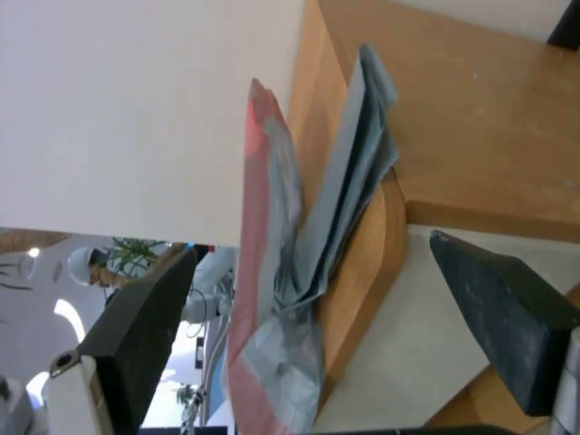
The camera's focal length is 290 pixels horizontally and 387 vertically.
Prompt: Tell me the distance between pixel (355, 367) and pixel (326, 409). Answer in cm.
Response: 6.7cm

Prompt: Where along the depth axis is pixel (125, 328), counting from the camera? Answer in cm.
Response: 7.9cm

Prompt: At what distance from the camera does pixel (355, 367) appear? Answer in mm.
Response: 258mm

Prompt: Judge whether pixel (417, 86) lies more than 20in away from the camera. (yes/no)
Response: No

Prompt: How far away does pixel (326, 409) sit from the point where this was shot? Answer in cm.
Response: 29.9cm

